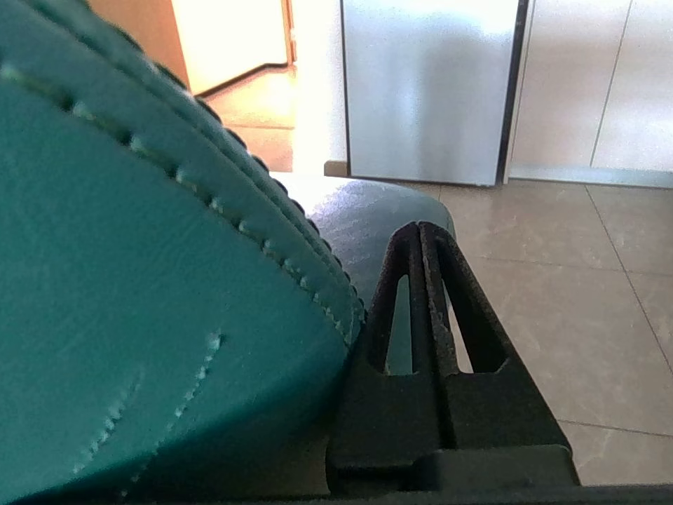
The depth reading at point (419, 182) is 1.9 meters.
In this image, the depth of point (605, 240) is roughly 1.5 meters.
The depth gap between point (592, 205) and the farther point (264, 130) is 0.8 meters.
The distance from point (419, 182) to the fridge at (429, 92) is 0.4 meters.
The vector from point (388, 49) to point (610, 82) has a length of 0.8 meters.
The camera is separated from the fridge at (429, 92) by 1.7 meters.
